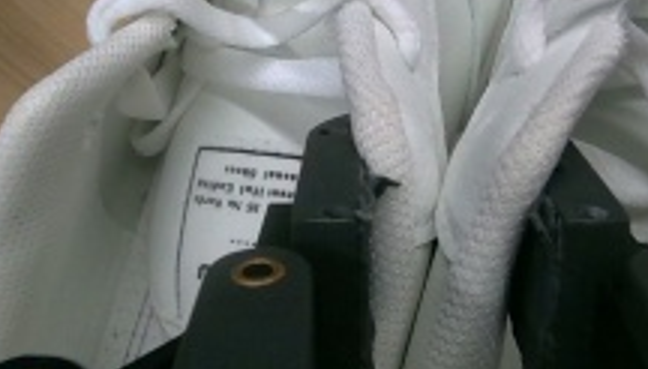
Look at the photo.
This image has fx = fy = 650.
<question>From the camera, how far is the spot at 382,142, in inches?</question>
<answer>approx. 3.8in</answer>
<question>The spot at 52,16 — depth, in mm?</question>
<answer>approx. 259mm</answer>
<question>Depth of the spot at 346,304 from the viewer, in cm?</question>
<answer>approx. 7.9cm</answer>
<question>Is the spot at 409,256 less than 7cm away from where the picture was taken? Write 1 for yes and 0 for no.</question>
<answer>0</answer>
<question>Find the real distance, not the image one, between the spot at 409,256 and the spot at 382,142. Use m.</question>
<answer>approx. 0.017m</answer>
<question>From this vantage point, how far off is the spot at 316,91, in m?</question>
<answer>approx. 0.121m</answer>
